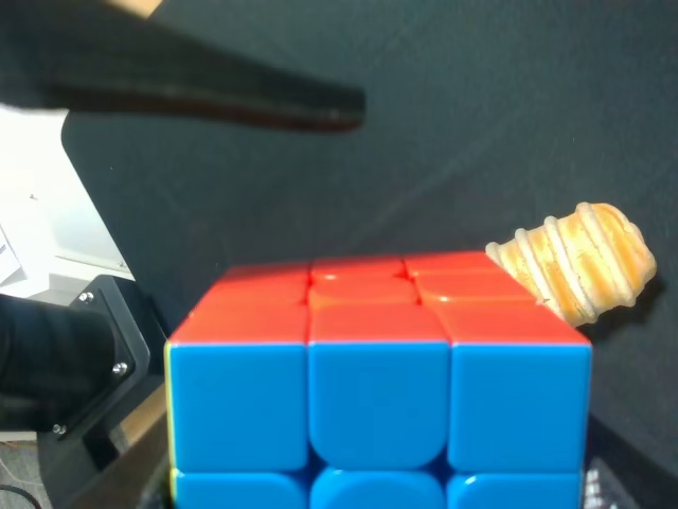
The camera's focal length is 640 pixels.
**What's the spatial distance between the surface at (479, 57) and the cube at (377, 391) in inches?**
15.7 in

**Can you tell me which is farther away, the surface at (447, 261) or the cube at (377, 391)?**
the surface at (447, 261)

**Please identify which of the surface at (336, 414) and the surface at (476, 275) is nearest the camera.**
the surface at (336, 414)

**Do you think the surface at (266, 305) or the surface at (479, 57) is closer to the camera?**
the surface at (266, 305)

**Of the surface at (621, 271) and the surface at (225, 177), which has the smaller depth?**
the surface at (621, 271)

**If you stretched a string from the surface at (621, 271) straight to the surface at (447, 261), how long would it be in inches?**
9.7 in

